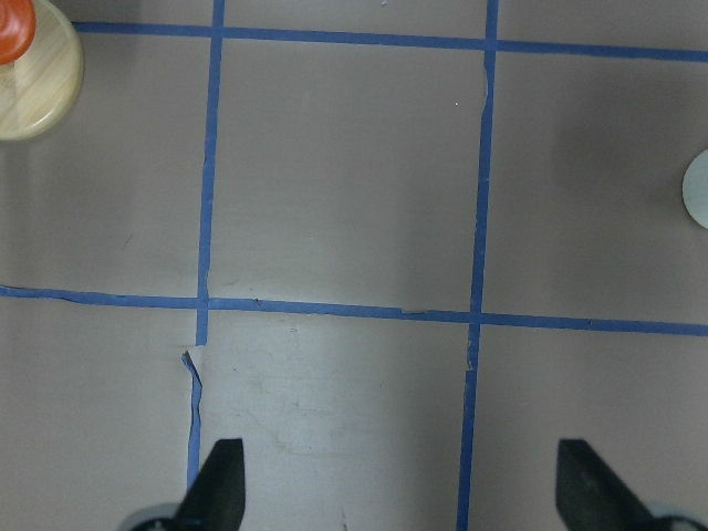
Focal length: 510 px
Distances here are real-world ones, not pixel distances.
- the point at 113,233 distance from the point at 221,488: 0.386 m
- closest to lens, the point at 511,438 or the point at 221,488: the point at 221,488
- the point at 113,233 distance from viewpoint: 0.454 m
